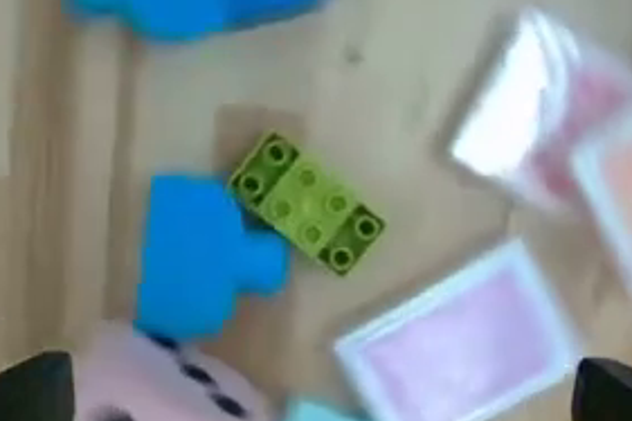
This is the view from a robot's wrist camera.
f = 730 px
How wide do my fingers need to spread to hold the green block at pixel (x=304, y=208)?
Probably around 3.2 centimeters.
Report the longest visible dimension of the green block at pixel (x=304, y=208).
6.3 centimeters or so.
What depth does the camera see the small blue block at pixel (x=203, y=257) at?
I'd estimate 29.1 centimeters.
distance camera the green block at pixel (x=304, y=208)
Around 30.0 centimeters.
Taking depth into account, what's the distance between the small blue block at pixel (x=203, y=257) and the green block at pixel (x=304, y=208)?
Straight line: 4.6 centimeters.
